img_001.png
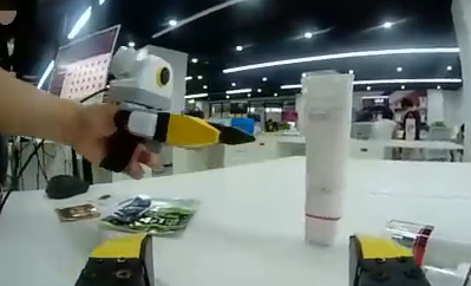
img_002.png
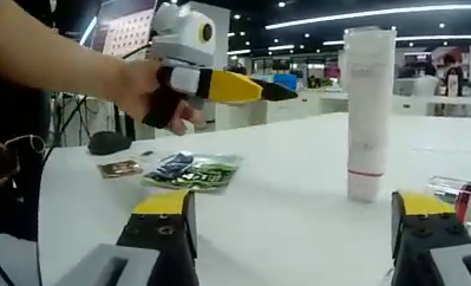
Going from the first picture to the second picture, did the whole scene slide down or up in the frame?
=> up
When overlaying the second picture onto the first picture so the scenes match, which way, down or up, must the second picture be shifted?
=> down
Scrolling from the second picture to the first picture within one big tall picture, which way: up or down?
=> up
